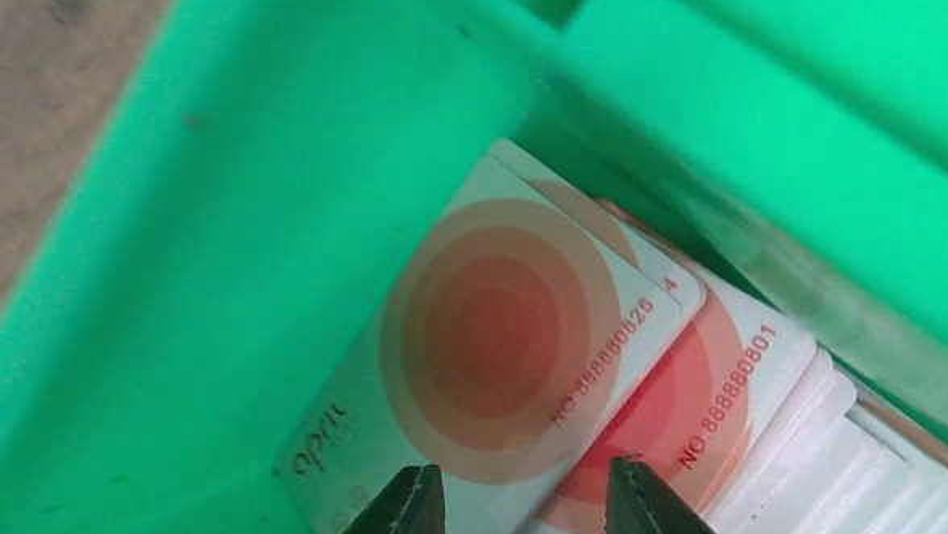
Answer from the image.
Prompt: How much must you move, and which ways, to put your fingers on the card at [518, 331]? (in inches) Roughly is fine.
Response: 0 inches left, 0 inches up, 1 inch forward

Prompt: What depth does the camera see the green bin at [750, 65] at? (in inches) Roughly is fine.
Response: approximately 2 inches

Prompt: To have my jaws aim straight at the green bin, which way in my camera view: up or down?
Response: up

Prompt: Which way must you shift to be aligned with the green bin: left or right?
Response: right

